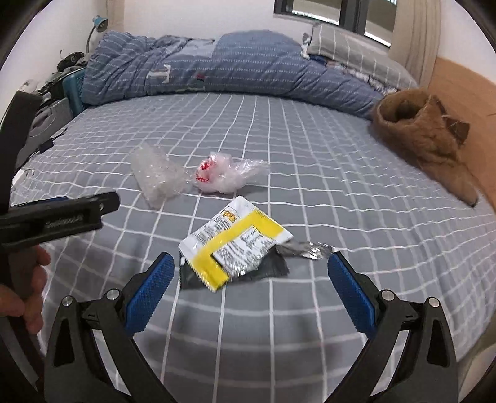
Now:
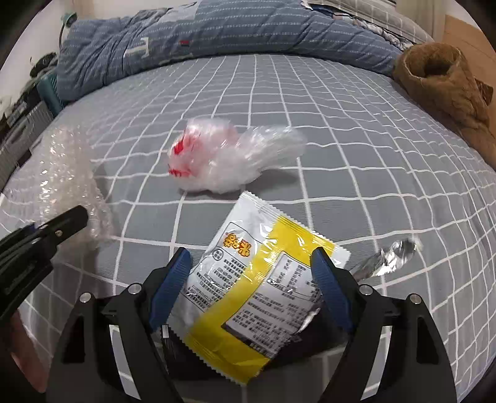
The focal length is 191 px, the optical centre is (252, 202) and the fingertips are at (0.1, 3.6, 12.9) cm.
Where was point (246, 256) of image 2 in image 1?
[232, 222]
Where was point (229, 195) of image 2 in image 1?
[229, 195]
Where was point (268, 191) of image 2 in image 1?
[248, 194]
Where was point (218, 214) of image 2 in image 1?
[221, 205]
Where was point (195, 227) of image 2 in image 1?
[207, 209]
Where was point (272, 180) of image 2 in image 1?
[252, 190]
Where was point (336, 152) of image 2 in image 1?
[294, 179]
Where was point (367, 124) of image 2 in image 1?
[326, 162]
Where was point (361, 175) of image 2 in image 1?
[307, 193]
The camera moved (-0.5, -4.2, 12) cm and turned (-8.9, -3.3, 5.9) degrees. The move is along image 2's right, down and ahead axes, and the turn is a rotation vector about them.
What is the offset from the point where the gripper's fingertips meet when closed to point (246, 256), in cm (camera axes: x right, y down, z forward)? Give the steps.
Match in image 1: (232, 222)
Lens distortion: small
With the camera's turn undone = (232, 222) rotated by (8.9, 3.3, -5.9) degrees = (244, 194)
Shift in y = 194 - 256 = -62 px
Pixels from centre = 194 - 202 = -8 px
Depth = (focal length * move down - pixels from centre * move ahead) / shift = (191 * (-4.2) - (-8) * 12) / (-62) = (-802.2 - (-96)) / (-62) = -706.2 / (-62) = 11.4 cm
Right of the camera = (x - centre x) * depth / focal length = (246 - 252) * 11.4 / 191 = -0.4 cm
Down from the camera = (y - centre y) * depth / focal length = (256 - 202) * 11.4 / 191 = 3.2 cm
Offset = (right, down, depth) - fingertips = (-0.4, 3.2, 11.4) - (0.1, 3.6, 12.9) = (-0.5, -0.4, -1.5) cm
Between the fingers? yes
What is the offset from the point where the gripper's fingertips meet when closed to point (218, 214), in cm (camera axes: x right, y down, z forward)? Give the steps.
Match in image 1: (221, 205)
Lens distortion: small
With the camera's turn undone = (221, 205) rotated by (8.9, 3.3, -5.9) degrees = (231, 178)
Shift in y = 178 - 214 = -36 px
Pixels from centre = 178 - 202 = -24 px
Depth = (focal length * move down - pixels from centre * move ahead) / shift = (191 * (-4.2) - (-24) * 12) / (-36) = (-802.2 - (-288)) / (-36) = -514.2 / (-36) = 14.3 cm
Right of the camera = (x - centre x) * depth / focal length = (218 - 252) * 14.3 / 191 = -2.5 cm
Down from the camera = (y - centre y) * depth / focal length = (214 - 202) * 14.3 / 191 = 0.9 cm
Offset = (right, down, depth) - fingertips = (-2.5, 0.9, 14.3) - (0.1, 3.6, 12.9) = (-2.6, -2.7, 1.4) cm
Between the fingers? no
